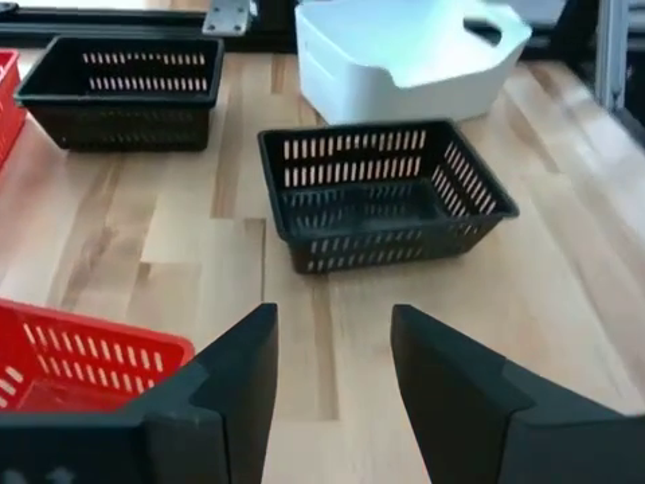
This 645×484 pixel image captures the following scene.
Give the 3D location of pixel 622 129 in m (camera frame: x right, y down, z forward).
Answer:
(0.313, -0.117, 0.470)

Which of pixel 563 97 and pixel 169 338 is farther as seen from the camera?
pixel 563 97

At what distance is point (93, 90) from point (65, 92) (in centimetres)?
4.0

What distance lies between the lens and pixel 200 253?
31.4 cm

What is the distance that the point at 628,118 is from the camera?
1.588 feet

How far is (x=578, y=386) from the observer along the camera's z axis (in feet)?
0.888

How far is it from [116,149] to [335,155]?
0.197 m

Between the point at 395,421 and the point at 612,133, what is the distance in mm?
396

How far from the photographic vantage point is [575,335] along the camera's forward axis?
295mm

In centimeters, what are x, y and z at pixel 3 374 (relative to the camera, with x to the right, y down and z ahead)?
(-16.6, 6.9, 21.4)

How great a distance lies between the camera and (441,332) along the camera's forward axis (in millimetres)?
88

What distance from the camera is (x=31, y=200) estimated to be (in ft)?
1.098

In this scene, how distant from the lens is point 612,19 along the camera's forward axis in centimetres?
49.4

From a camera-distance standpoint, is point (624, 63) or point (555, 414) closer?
point (555, 414)

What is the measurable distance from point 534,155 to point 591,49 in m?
0.208

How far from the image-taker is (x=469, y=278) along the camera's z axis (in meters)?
0.319

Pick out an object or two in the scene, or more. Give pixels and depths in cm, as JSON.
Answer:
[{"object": "mid-table red basket", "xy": [39, 370], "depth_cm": 23.0}]

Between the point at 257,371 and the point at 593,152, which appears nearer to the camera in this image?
the point at 257,371
